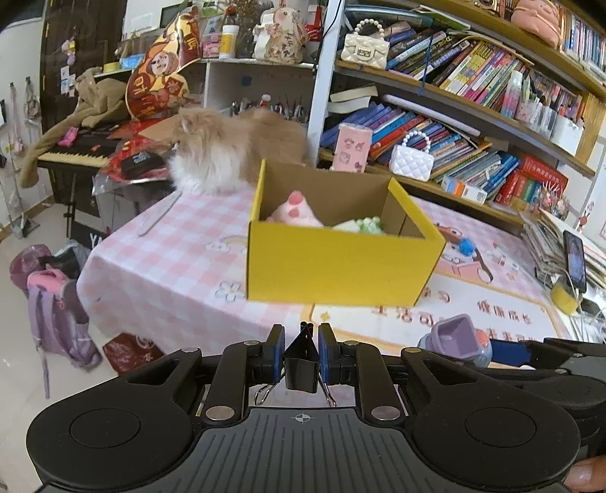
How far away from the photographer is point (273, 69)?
92.4 centimetres

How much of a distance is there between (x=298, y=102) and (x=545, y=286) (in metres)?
1.006

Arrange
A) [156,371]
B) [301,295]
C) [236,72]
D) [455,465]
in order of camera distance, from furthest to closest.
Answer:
1. [236,72]
2. [301,295]
3. [156,371]
4. [455,465]

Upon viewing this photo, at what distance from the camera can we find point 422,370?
0.078m

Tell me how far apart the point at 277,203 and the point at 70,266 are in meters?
1.103

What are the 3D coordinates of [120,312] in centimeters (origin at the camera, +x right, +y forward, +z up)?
(-33.9, 43.6, -9.4)

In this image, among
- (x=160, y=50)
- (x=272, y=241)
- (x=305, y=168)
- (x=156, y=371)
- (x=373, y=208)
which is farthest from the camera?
(x=160, y=50)

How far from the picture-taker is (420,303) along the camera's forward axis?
15.85 inches

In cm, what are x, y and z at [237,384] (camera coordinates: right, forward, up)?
(-1.8, 7.1, -3.4)

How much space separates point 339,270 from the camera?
33.4 centimetres

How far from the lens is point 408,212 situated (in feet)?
1.363

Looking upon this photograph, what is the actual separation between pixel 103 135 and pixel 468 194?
4.172 feet

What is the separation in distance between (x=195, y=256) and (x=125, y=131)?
74.6 centimetres

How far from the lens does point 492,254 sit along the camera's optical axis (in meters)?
0.577

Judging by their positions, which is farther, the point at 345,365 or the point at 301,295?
the point at 301,295

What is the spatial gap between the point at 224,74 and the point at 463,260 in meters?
0.981

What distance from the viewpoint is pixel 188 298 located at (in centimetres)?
34.6

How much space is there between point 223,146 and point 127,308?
1.207 feet

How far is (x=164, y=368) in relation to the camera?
0.080 metres

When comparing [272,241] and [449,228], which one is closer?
[272,241]

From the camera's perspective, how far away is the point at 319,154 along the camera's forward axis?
805 mm

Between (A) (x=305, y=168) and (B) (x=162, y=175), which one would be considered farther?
(B) (x=162, y=175)

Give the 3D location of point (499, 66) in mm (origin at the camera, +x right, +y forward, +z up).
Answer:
(571, 528, 573)
